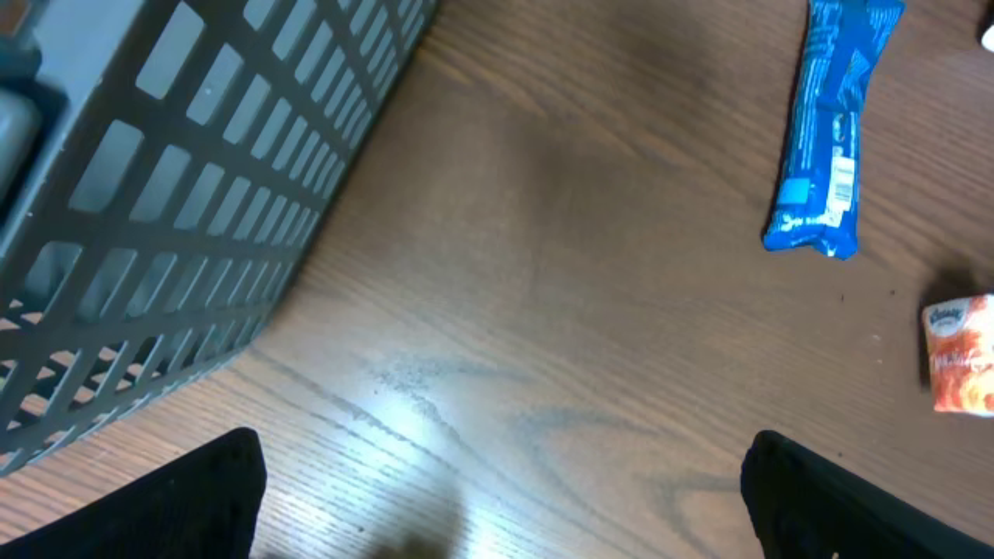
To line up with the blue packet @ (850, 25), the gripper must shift right.
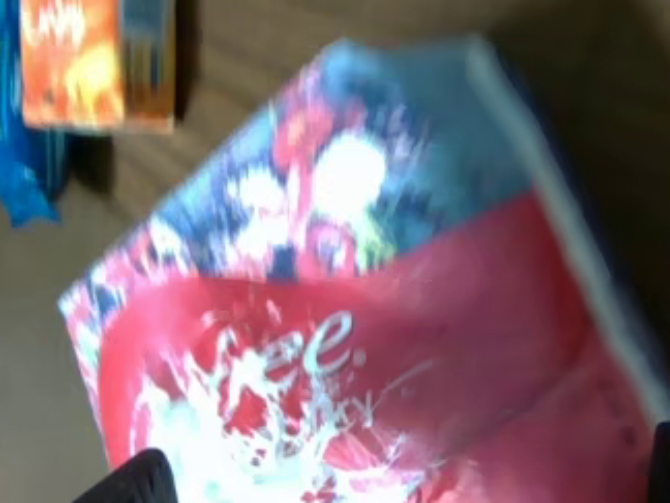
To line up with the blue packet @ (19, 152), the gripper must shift left.
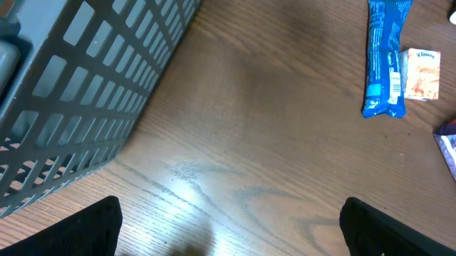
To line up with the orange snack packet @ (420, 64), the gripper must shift right.
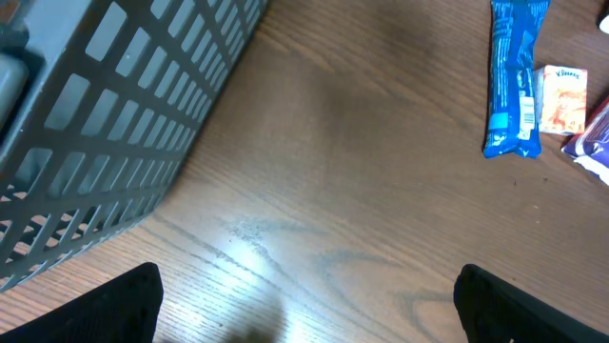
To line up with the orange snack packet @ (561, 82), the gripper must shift right.
